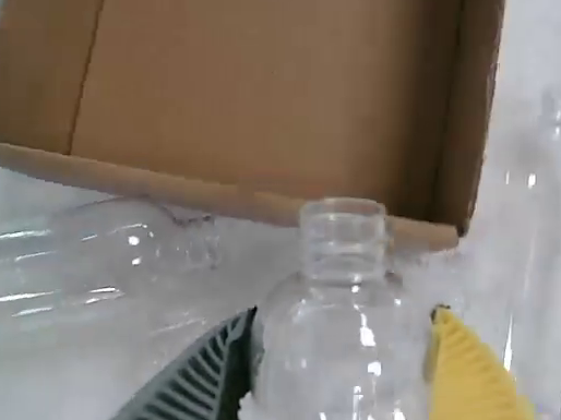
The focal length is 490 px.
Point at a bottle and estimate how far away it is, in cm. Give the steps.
Position in the image: (339, 344)
Edge pixels: (254, 349), (425, 349)
Size in the image = 425 − 254 = 171 px
Real size ≈ 3.9 cm
Depth = focal length × real size / size in the image = 490 × 3.9 / 171 = 11.2 cm
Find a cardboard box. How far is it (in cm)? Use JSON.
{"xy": [249, 96], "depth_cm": 20.1}
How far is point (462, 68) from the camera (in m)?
0.18
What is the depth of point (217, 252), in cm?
20.0
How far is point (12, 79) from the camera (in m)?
0.17
